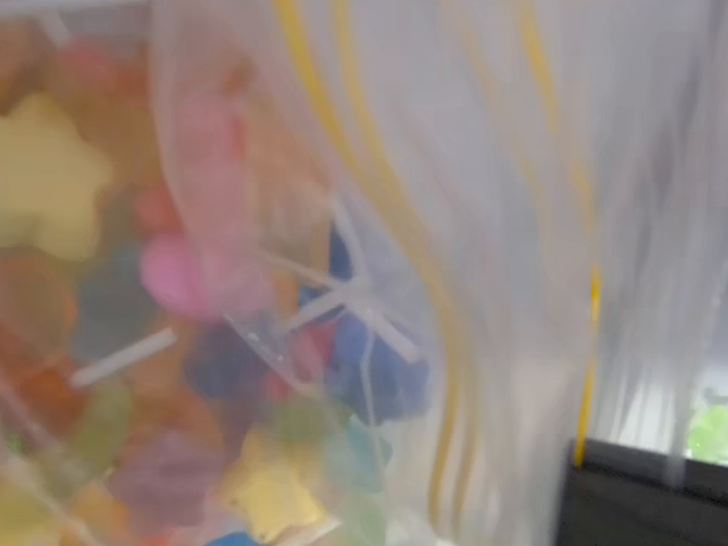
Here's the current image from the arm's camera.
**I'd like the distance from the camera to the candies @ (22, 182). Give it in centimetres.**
8.1 centimetres.

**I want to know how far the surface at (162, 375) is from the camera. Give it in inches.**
3.8 inches.

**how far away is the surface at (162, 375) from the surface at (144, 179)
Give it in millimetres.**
33 millimetres.

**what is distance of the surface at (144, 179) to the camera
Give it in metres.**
0.090 metres.

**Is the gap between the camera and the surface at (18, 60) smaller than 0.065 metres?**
Nope.

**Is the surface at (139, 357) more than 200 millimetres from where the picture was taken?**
Nope.

